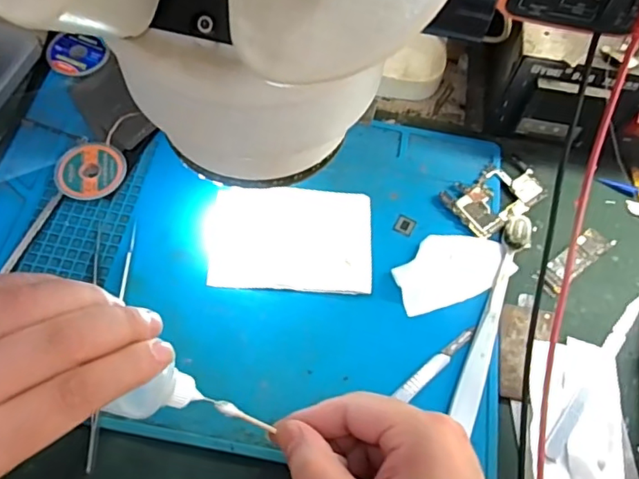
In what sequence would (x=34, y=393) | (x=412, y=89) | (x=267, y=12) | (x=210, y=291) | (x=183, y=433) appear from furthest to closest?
(x=412, y=89) > (x=210, y=291) > (x=183, y=433) > (x=34, y=393) > (x=267, y=12)

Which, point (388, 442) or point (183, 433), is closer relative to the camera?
point (388, 442)

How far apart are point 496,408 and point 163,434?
0.194m

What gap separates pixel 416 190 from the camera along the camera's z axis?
0.393m

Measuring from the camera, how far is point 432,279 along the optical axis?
35.4cm

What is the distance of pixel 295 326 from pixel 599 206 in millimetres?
240

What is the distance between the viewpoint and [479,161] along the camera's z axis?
1.328 ft

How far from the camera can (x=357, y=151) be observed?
404 millimetres

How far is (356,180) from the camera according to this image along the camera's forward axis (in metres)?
0.394

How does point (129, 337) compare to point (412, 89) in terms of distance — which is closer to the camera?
point (129, 337)

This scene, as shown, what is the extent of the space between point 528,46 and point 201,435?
30.9 centimetres

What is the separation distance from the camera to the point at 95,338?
210 millimetres

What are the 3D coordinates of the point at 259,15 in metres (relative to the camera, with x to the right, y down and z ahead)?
(-0.013, -0.048, 0.117)

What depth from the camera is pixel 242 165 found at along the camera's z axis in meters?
0.226

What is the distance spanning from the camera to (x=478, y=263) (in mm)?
361

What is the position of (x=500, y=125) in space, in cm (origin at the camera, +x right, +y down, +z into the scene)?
(13.2, -8.3, 39.8)

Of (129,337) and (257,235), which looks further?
(257,235)

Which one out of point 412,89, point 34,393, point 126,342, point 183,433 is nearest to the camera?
point 34,393

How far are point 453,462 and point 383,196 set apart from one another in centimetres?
20.4

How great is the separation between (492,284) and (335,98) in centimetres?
21.4

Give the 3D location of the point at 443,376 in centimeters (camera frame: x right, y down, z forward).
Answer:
(7.5, 8.3, 32.9)

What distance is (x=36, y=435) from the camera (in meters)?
0.192

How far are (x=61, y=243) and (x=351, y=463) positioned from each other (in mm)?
230
